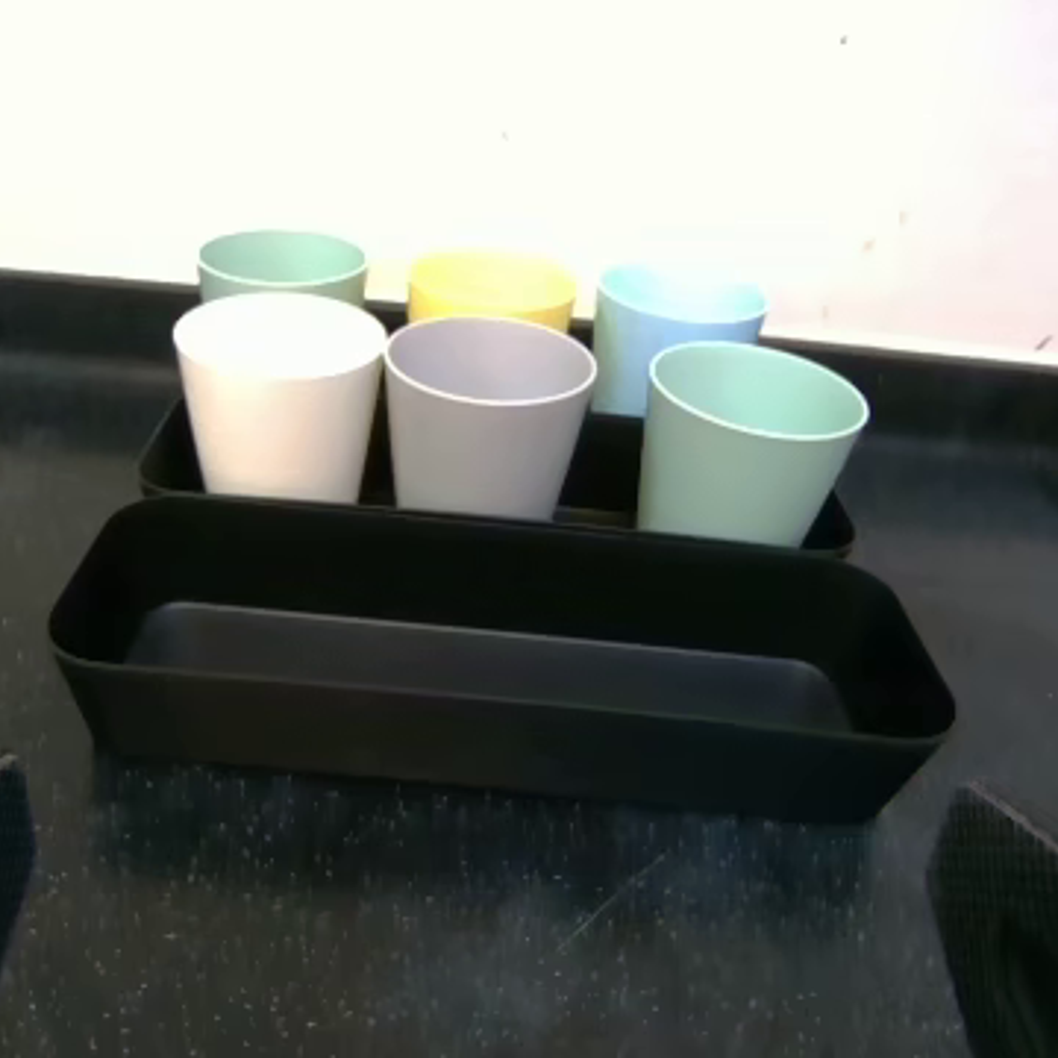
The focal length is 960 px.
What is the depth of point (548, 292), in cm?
42.1
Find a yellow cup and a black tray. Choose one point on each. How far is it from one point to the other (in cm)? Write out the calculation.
Yellow cup: pixel (483, 268), depth ≈ 43.3 cm
Black tray: pixel (307, 636), depth ≈ 33.9 cm
Offset in the image plane ≈ 17.1 cm
Depth offset = 43.3 − 33.9 = 9.4 cm
Total distance = √(offset in the image plane² + depth offset²) = √(17.1² + 9.4²) = 19.5 cm
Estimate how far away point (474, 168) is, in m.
0.444
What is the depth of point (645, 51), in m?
0.414
